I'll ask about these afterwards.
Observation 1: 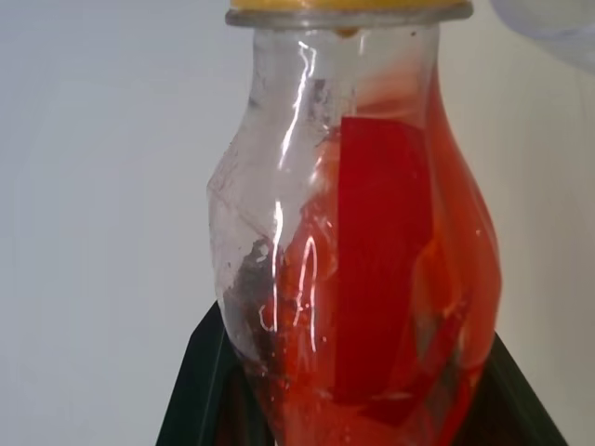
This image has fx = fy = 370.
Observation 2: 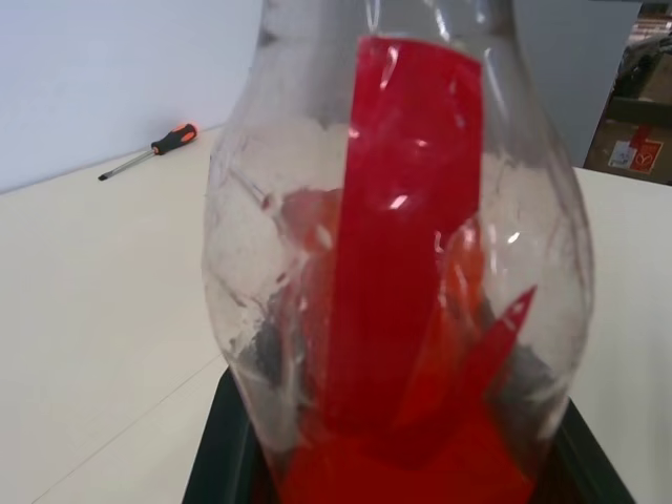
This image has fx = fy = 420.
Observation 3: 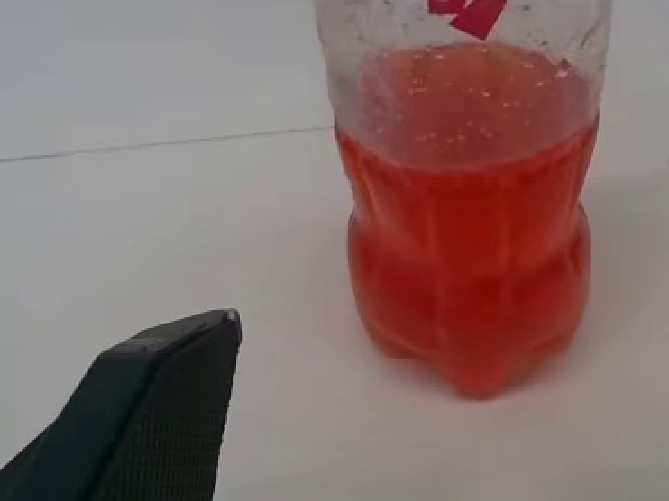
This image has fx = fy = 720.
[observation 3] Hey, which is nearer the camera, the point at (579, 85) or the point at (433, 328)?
point at (579, 85)
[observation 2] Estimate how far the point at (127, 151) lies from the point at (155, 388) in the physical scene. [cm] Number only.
47.4
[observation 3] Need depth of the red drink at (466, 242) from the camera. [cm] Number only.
15.3
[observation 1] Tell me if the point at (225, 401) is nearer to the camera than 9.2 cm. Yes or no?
Yes
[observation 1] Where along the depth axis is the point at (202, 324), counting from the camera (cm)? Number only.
7.2
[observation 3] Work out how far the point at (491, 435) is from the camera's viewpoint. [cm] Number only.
17.0
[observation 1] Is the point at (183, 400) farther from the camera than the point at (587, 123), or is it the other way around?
point at (587, 123)
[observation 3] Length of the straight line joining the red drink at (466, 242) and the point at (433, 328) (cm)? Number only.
2.7
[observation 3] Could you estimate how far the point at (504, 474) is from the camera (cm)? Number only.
16.0
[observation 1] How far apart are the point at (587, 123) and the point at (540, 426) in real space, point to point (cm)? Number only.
23.9
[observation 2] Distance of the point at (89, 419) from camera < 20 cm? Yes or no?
No
